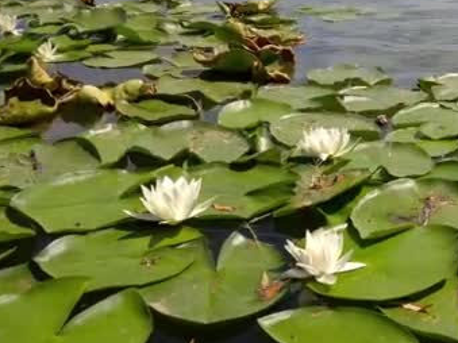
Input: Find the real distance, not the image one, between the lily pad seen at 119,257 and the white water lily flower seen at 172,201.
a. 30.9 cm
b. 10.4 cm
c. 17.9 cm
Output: b
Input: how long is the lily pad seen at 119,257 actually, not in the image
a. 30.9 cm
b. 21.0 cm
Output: b
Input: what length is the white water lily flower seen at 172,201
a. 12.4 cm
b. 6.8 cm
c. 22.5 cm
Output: a
